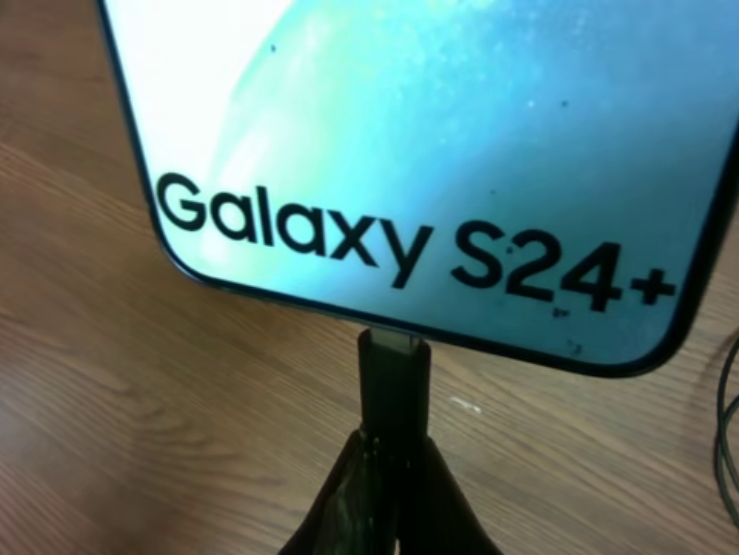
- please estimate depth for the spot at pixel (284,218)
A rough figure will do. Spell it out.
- three inches
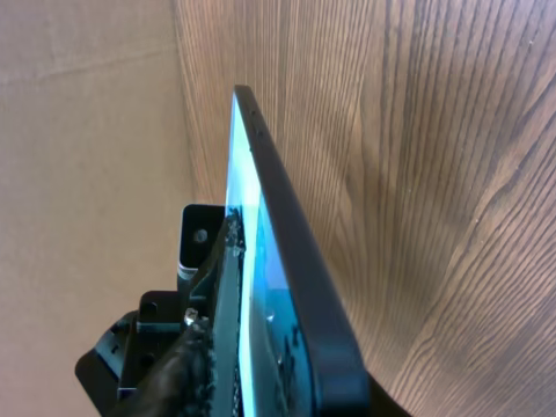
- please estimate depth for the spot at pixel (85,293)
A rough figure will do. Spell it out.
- twenty inches
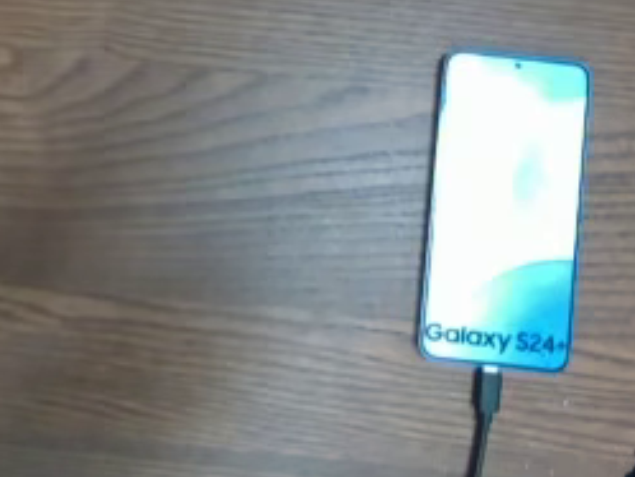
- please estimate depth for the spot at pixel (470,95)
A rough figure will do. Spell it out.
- seventeen inches
